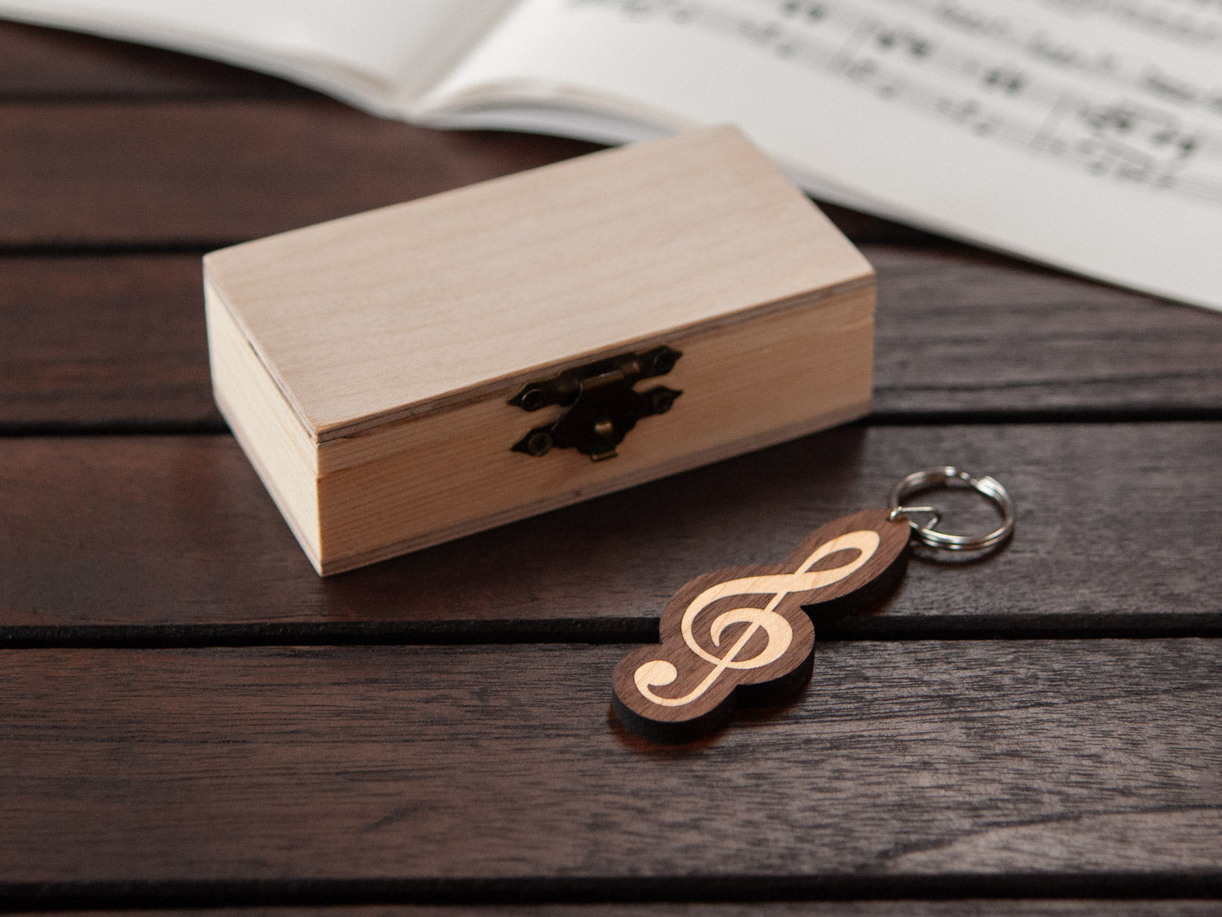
What's the depth of the light wood box lid in this frame (inches)?
14.4 inches

Sanity check: how long is the metal key ring at (948, 479) really (inches)?
0.8 inches

From the antique brass latch at (596, 403), how far is the light wood box lid at (522, 274) (inches)?
1.0 inches

Which has the bigger maximum extent, the light wood box lid or the antique brass latch?
the light wood box lid

